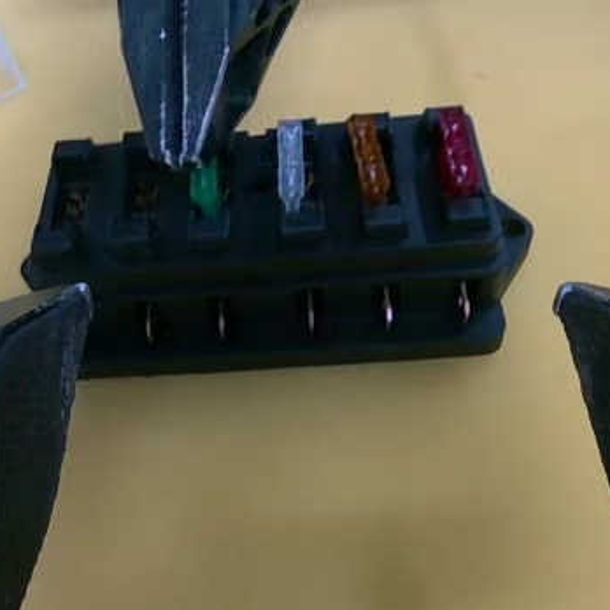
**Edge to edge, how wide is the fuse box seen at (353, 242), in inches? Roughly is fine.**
I'd estimate 2 inches.

